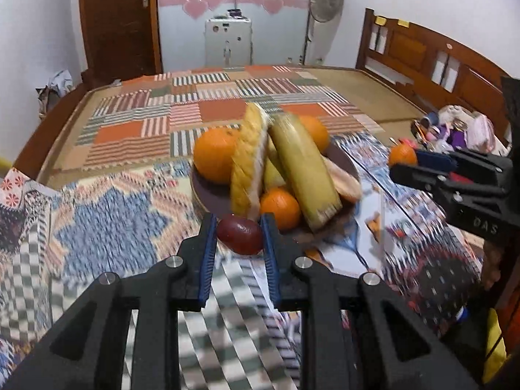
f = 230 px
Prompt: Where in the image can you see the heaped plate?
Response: (203, 190)

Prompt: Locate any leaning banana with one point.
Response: (304, 169)

